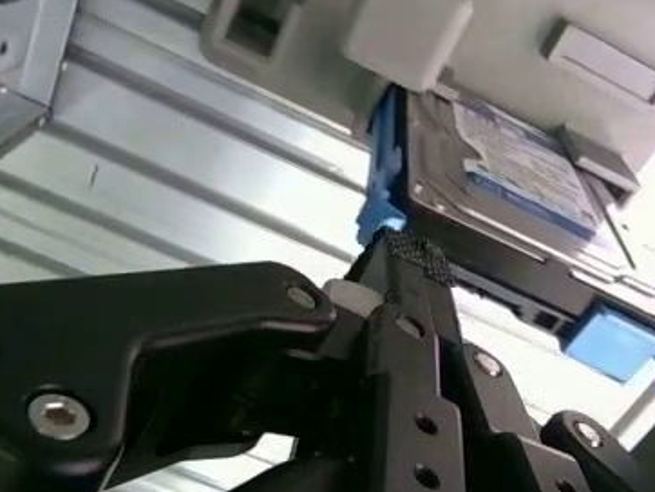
- Could you estimate how far the surface at <66, 422> is from the camera, in centimetres? Just the number.
= 7.2
- What is the depth value of the surface at <42, 447>, in centimetres? Just the number.
= 6.8
- distance from the surface at <143, 463> to the surface at <42, 447>, in centimetres? Just the number.
= 3.3
- checking depth order, the surface at <418, 245> or the surface at <484, 15> nearer the camera?
= surface at <418, 245>
